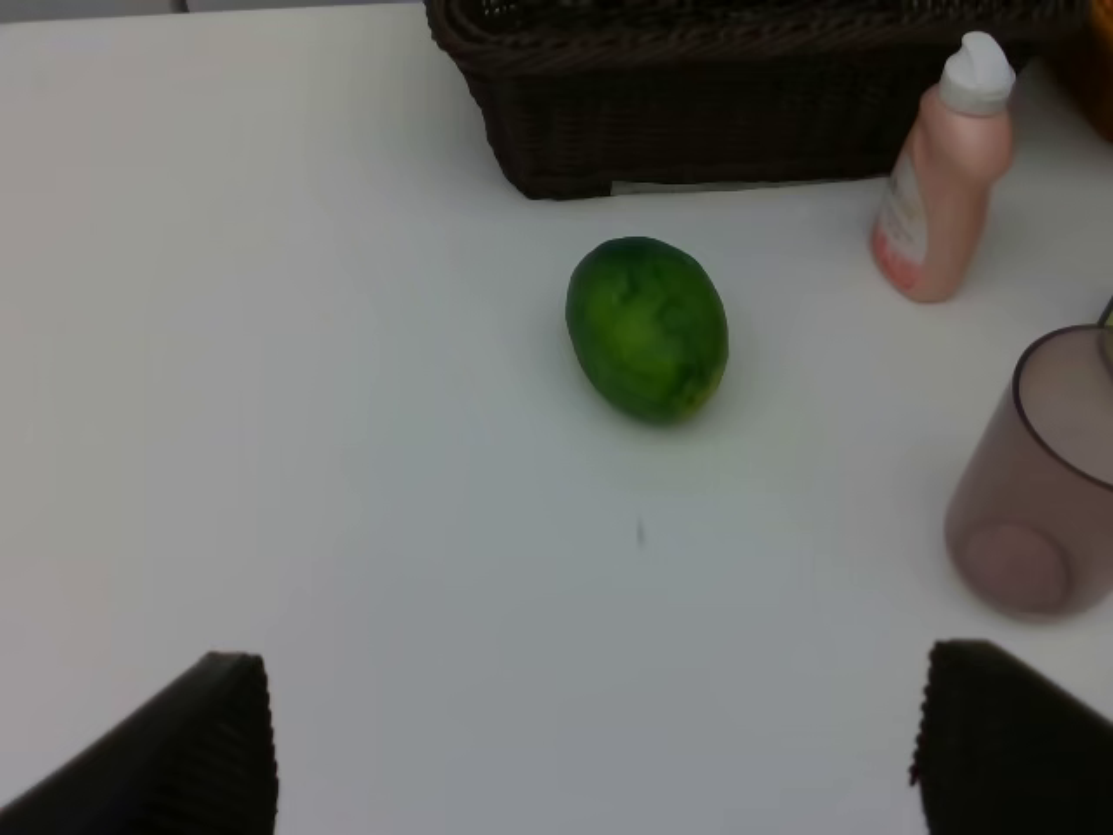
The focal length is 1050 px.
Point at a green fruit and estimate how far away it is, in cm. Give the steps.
Location: (646, 331)
Edge pixels: (619, 239), (679, 421)
Span in pixels = √((679 − 619)² + (421 − 239)²) = 192 px
Real span ≈ 8.2 cm
Distance from the camera = focal length × real span / span in pixels = 1050 × 8.2 / 192 = 44.8 cm
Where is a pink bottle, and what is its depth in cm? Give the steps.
Location: (943, 185)
Edge pixels: (900, 293), (999, 45)
Span in pixels = √((999 − 900)² + (293 − 45)²) = 267 px
Real span ≈ 11.7 cm
Distance from the camera = focal length × real span / span in pixels = 1050 × 11.7 / 267 = 46.0 cm
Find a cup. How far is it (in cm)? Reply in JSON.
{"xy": [1040, 477], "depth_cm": 33.5}
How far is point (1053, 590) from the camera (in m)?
0.373
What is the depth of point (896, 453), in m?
0.445
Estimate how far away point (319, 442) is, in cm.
44.6
